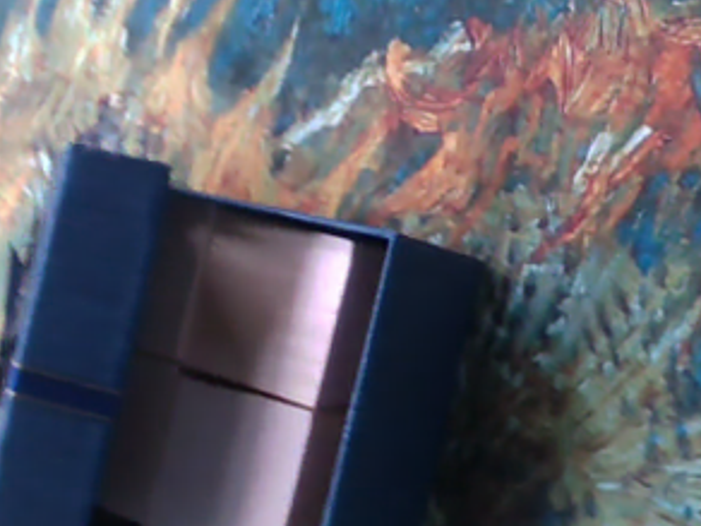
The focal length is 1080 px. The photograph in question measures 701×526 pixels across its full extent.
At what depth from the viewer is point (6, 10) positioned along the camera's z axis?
1.822 feet

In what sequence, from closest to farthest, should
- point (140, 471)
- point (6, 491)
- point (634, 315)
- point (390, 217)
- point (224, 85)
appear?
point (6, 491), point (634, 315), point (140, 471), point (390, 217), point (224, 85)

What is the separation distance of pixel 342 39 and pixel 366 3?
18mm

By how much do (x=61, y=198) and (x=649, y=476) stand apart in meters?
0.215

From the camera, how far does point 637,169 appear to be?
383 mm

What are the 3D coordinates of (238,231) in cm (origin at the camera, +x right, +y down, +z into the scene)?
(-3.9, -1.1, 39.7)

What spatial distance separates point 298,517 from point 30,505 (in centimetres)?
8.4

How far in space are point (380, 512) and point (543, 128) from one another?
0.153 m

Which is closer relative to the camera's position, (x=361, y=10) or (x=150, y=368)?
(x=150, y=368)

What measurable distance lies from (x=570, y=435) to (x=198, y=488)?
5.21 inches

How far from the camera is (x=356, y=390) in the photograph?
0.350 meters

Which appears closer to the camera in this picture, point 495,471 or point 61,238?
point 61,238

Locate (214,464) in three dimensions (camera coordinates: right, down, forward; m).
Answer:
(-0.047, 0.070, 0.388)

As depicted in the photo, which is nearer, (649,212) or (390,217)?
(649,212)

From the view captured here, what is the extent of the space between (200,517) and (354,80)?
0.599ft

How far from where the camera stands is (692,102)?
1.231 ft

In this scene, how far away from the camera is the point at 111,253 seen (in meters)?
0.354

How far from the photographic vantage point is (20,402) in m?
0.351

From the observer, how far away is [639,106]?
38.5 cm

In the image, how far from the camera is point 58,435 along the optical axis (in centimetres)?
35.3

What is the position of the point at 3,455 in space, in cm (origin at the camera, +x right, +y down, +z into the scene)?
(-10.5, 5.9, 35.0)

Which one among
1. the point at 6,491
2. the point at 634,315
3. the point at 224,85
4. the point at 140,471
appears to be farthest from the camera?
the point at 224,85

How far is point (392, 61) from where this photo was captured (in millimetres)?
440
